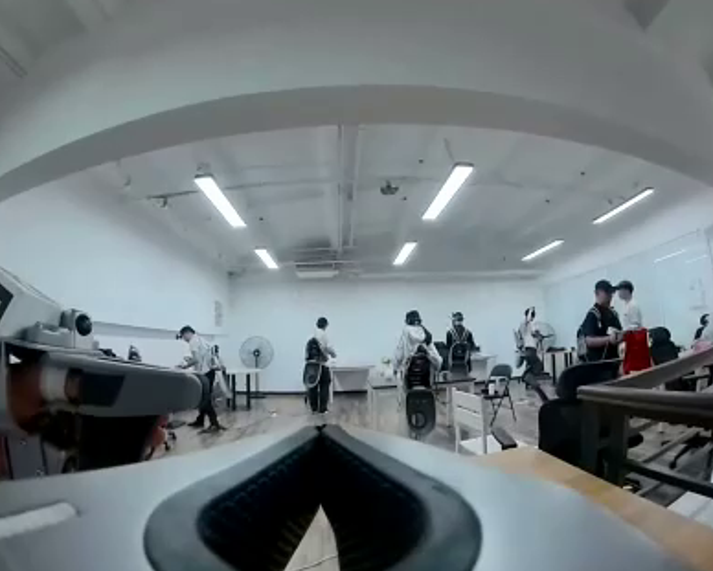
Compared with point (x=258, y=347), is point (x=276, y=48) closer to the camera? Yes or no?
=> yes
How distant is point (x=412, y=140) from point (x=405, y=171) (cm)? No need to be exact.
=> 66 cm
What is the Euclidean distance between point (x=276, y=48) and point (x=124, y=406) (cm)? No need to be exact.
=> 135 cm
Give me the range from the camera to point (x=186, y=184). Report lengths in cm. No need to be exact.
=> 327 cm
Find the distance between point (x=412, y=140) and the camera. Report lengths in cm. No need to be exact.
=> 326 cm
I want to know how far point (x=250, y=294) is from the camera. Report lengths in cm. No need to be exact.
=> 579 cm
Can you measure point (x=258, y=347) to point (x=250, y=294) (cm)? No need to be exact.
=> 118 cm
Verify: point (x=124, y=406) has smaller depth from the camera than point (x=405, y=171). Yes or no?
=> yes
